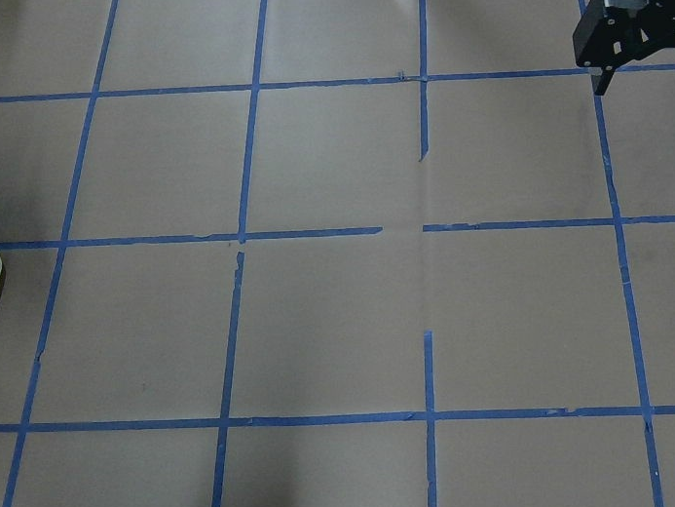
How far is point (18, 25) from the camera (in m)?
1.07
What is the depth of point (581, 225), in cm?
87.1
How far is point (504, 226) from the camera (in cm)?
87.5
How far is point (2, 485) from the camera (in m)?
0.78
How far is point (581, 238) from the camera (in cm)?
86.6
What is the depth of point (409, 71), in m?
0.99
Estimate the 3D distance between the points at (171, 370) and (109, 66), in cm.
49.5
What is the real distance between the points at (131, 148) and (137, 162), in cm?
2.5
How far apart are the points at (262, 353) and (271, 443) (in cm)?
10.8
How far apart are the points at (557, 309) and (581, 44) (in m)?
0.40
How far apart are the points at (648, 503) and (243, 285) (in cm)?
53.7
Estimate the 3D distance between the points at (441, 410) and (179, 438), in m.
0.31
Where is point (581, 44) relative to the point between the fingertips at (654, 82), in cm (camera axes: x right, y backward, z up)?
-7.2, 4.8, 1.8
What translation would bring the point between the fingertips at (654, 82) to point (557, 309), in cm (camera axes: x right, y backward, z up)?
-2.2, -26.9, -21.5
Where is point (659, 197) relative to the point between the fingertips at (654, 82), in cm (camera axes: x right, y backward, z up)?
12.2, -32.0, -7.5
